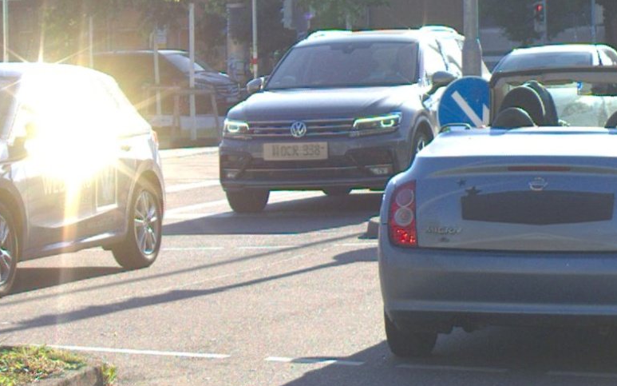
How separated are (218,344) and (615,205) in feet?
8.84

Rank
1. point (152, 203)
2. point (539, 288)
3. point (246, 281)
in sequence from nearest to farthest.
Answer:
point (539, 288)
point (246, 281)
point (152, 203)

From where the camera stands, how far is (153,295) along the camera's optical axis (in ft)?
54.9

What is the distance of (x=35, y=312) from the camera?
15.7 meters

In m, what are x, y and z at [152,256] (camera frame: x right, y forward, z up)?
(-1.13, 19.73, -0.45)

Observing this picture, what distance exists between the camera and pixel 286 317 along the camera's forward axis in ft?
50.4

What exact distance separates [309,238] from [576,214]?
9421 millimetres

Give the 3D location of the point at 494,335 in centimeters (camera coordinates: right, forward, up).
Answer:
(85, 1262, -65)

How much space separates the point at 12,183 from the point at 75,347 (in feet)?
10.3

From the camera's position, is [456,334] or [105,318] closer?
[456,334]

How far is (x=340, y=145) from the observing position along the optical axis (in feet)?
81.0

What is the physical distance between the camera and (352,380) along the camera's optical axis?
12.5m

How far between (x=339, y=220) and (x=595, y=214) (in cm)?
1207

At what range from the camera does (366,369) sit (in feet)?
42.6

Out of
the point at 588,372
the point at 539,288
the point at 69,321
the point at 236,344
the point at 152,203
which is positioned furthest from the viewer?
the point at 152,203

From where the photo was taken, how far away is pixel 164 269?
62.6 ft

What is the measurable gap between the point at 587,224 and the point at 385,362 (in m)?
1.42

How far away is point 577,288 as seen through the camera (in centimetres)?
1222

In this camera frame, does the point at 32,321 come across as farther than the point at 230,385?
Yes

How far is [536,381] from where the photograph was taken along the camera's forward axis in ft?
41.5

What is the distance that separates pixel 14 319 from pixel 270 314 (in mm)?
1456

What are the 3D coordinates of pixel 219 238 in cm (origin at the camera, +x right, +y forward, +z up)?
(-71, 2190, -36)
